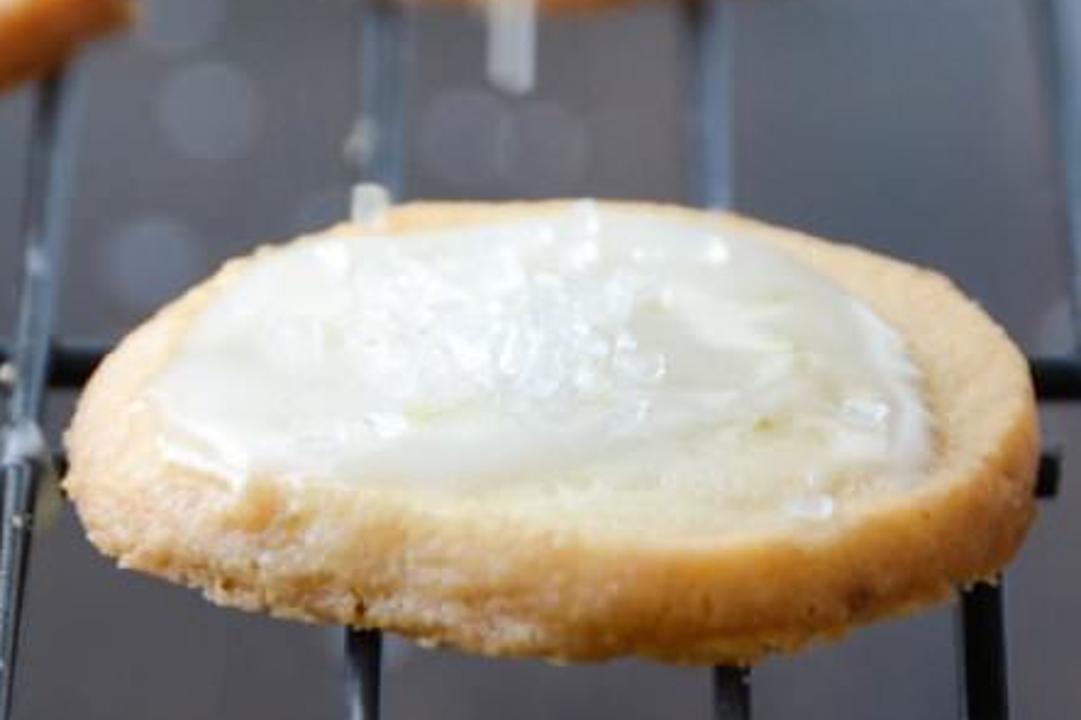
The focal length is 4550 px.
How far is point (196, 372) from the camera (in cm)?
28.7
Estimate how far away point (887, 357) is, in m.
0.291
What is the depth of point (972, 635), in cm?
27.9
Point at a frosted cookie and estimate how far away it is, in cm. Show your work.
Position in the image: (567, 438)
Endpoints: (76, 430), (1035, 438)
Size in the image = √((1035 − 76)² + (438 − 430)²) = 959 px
Actual size ≈ 5.9 cm
Distance from the camera = focal length × actual size ÷ size in the image = 4550 × 5.9 ÷ 959 = 28.0 cm
